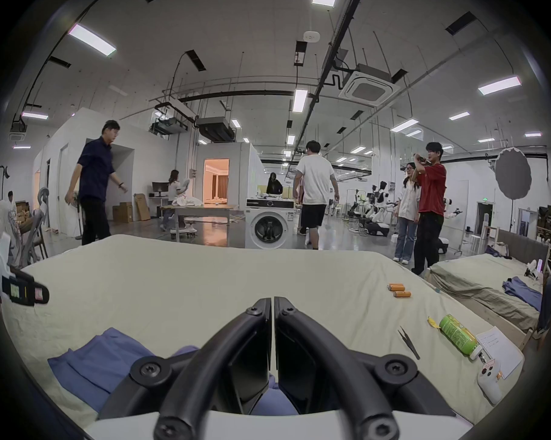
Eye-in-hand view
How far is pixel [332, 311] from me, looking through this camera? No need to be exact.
44 cm.

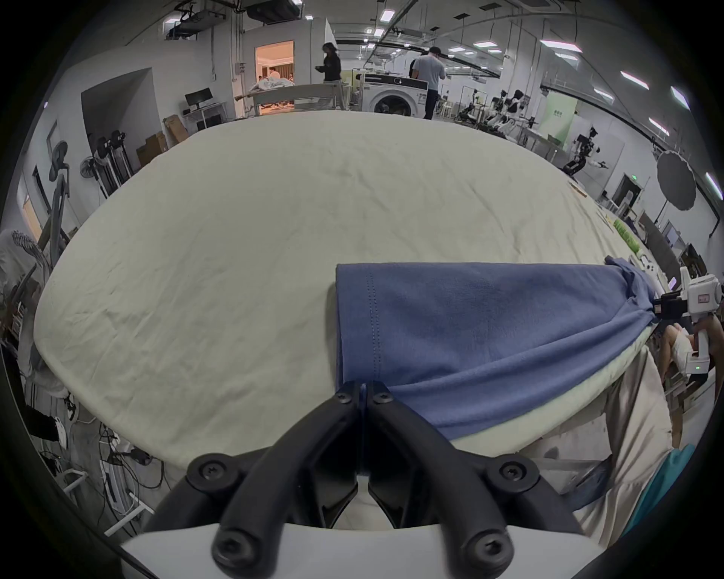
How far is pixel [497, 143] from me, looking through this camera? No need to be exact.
67 cm.

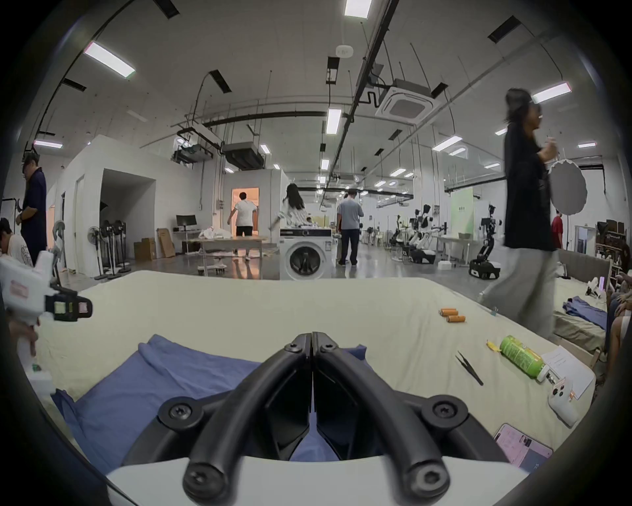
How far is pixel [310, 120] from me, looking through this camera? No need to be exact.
610 cm.

